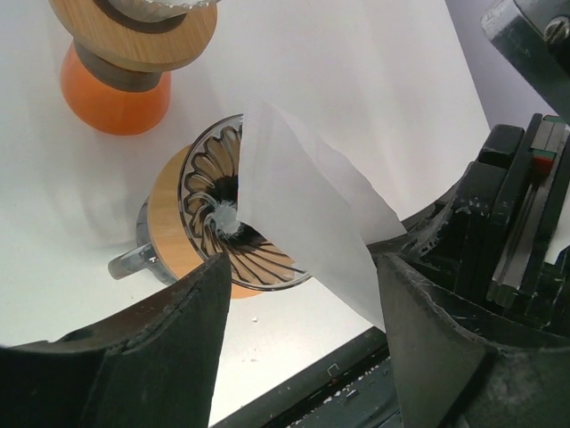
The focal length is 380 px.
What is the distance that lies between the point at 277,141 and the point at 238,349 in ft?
0.915

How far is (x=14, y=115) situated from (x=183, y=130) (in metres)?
0.135

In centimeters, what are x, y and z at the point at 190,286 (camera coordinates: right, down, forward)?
(-2.6, 2.0, 10.8)

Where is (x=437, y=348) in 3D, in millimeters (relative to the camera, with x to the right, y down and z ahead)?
(33, 29, 79)

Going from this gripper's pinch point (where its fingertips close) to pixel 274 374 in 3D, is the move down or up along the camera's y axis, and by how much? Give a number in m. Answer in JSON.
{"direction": "down", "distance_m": 0.144}

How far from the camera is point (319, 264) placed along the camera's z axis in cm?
17.1

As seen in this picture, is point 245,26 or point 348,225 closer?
point 348,225

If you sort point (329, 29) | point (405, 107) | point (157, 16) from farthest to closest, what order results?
point (405, 107) → point (329, 29) → point (157, 16)

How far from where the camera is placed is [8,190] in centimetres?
31.3

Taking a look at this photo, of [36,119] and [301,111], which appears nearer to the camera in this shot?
[36,119]

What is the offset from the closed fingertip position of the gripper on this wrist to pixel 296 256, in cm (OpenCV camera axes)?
(-0.3, 0.1, 2.2)

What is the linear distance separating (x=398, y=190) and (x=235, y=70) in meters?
0.259

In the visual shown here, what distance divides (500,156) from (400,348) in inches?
2.77

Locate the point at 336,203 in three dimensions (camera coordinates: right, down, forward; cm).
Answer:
(2.1, -0.4, 15.5)

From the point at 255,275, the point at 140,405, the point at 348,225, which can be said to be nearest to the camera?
the point at 140,405

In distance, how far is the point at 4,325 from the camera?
0.975 feet

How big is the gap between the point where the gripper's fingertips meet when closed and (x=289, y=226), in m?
0.020

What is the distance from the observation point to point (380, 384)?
438 mm

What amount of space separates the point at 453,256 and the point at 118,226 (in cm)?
29.9

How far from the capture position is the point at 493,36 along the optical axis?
85mm

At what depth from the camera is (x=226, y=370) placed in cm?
36.5

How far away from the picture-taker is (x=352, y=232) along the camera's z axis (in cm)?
15.9

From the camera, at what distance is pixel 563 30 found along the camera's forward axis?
74 millimetres

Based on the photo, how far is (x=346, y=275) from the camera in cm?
17.1

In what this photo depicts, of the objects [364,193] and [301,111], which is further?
[301,111]

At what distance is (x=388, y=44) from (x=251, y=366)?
47.8 cm

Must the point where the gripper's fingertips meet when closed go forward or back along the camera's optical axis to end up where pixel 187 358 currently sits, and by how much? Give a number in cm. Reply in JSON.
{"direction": "back", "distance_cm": 5.3}
